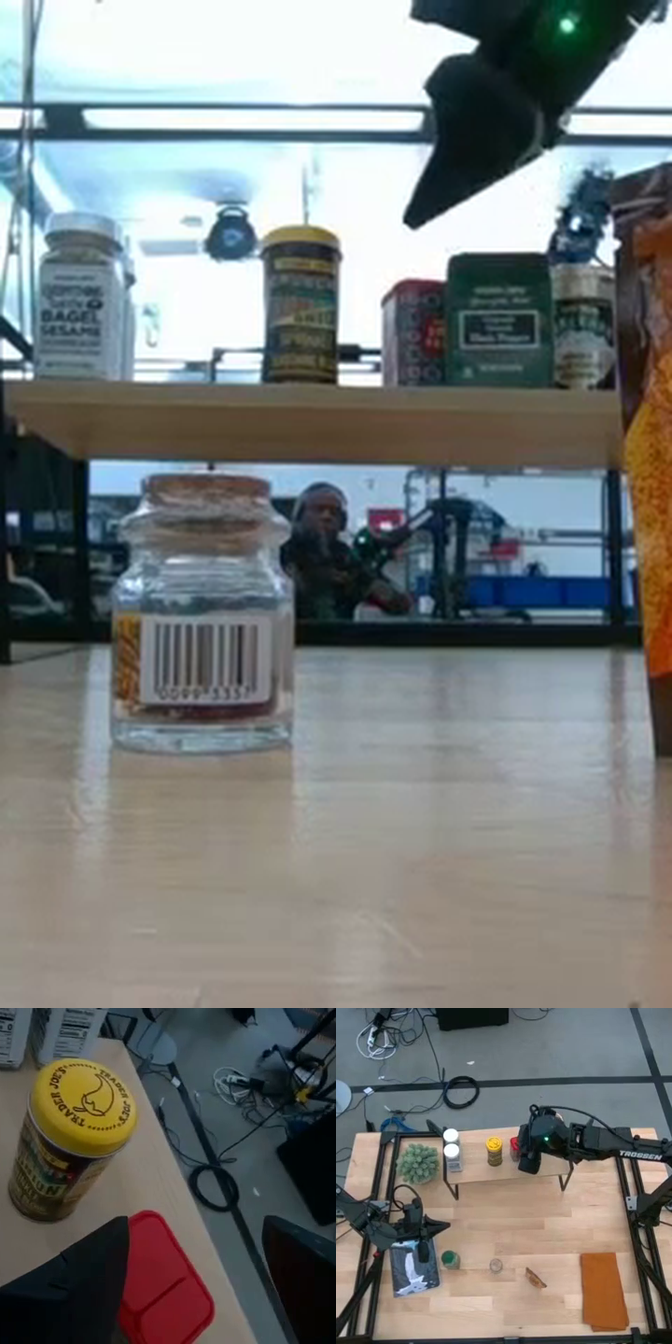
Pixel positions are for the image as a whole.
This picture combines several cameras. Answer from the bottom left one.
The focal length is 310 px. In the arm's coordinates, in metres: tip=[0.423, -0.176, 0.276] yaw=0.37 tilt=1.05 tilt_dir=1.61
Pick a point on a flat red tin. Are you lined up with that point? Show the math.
Flat red tin: pixel (164, 1287)
Spot straight below the gripper: (140, 1266)
Offset right in the picture ≈ 0.013 m
Offset up in the picture ≈ -0.008 m
Picture right, in the arm's axes = (cos(yaw), sin(yaw)) = (cos(0.37), sin(0.37)) = (0.932, 0.362)
Picture up, in the arm's axes = (-sin(yaw), cos(yaw)) = (-0.362, 0.932)
Move = offset right × picture right + offset up × picture up = 0.013 × (0.932, 0.362) + (-0.008) × (-0.362, 0.932) = (0.015, -0.003) m
New position = tip + move = (0.423, -0.176) + (0.015, -0.003) = (0.438, -0.179) m
Length of the move = √(0.015² + (-0.003)²) = 0.015 m
Lined up (within 0.02 m)? 0.015 < 0.02, so yes
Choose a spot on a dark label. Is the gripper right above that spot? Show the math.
Dark label: pixel (48, 1170)
Spot straight below the gripper: (140, 1266)
Offset right in the picture ≈ -0.051 m
Offset up in the picture ≈ 0.040 m
Picture right, in the arm's axes = (cos(yaw), sin(yaw)) = (cos(0.37), sin(0.37)) = (0.932, 0.362)
Picture up, in the arm's axes = (-sin(yaw), cos(yaw)) = (-0.362, 0.932)
Move = offset right × picture right + offset up × picture up = -0.051 × (0.932, 0.362) + 0.040 × (-0.362, 0.932) = (-0.062, 0.019) m
New position = tip + move = (0.423, -0.176) + (-0.062, 0.019) = (0.361, -0.157) m
Length of the move = √((-0.062)² + 0.019²) = 0.065 m
Lined up (within 0.02 m)? 0.065 ≥ 0.02, so no
